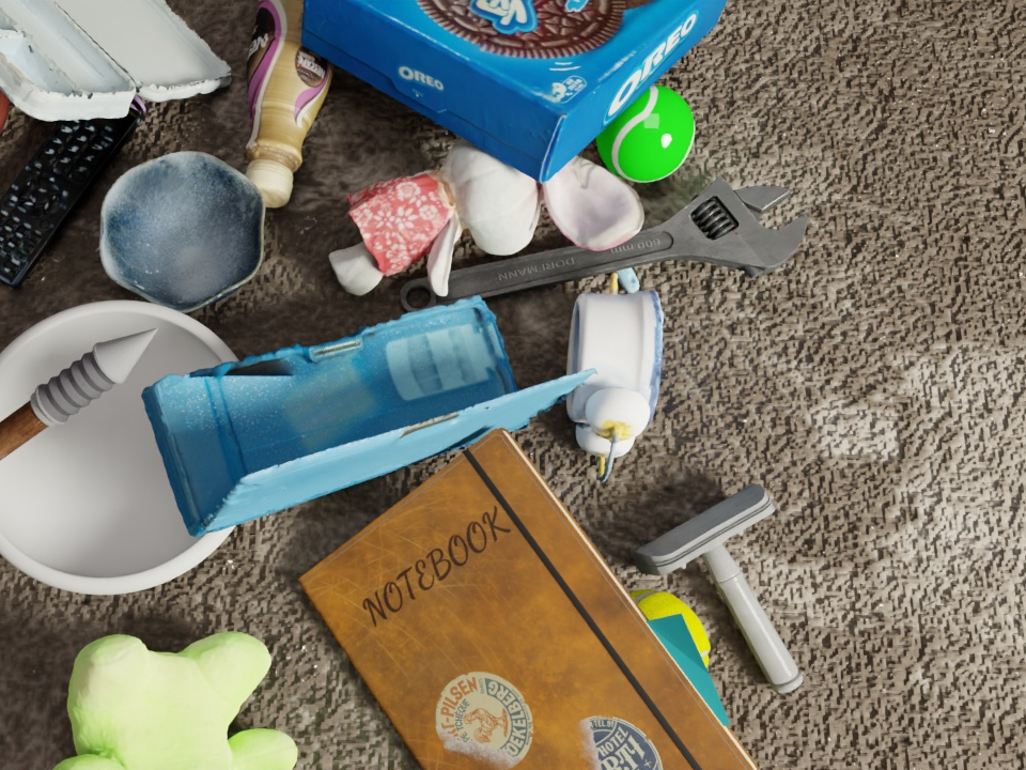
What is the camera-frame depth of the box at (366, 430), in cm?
55.0
